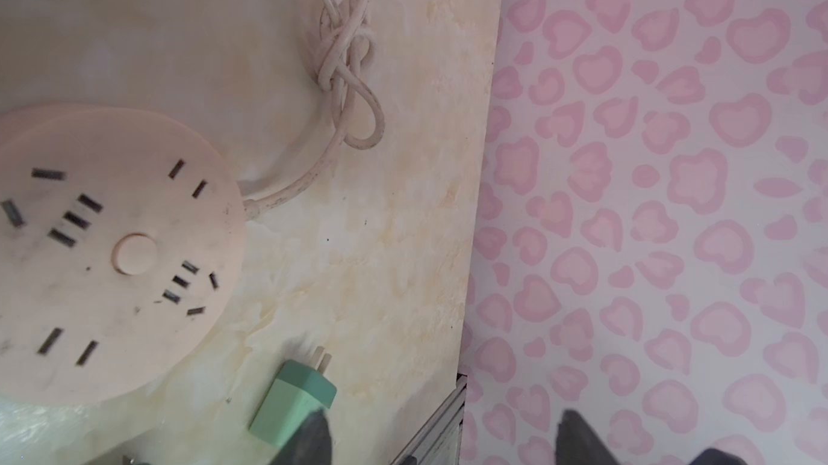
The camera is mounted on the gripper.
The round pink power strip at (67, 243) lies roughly 13.1 centimetres from the fingertips.
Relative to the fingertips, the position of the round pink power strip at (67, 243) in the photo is higher.
